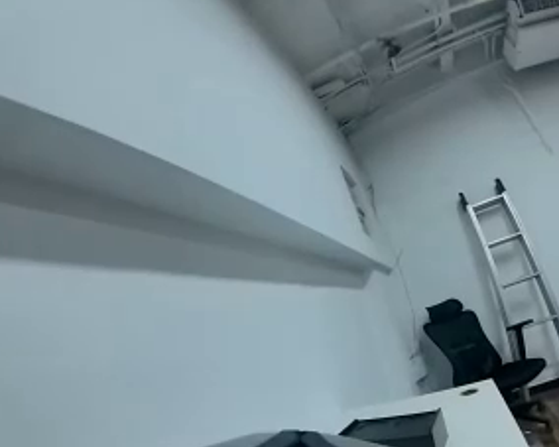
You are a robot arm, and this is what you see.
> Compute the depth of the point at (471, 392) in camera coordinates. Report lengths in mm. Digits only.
766
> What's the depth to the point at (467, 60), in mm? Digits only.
2723
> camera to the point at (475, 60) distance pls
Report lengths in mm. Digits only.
2683
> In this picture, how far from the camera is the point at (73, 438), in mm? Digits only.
334
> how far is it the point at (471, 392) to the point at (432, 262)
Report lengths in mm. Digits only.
1947
